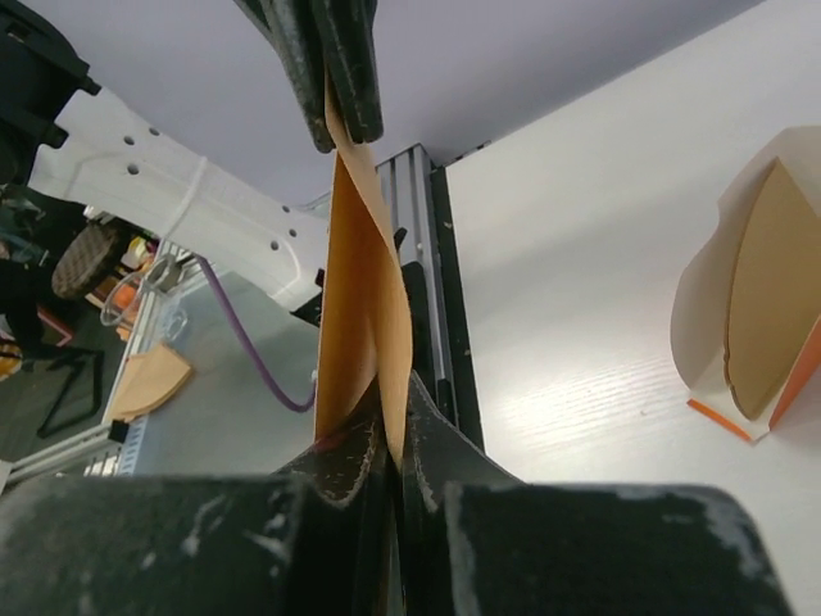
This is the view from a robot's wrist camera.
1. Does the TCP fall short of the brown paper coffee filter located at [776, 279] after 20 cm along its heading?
Nope.
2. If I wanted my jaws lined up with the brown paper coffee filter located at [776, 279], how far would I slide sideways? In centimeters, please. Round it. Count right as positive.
22
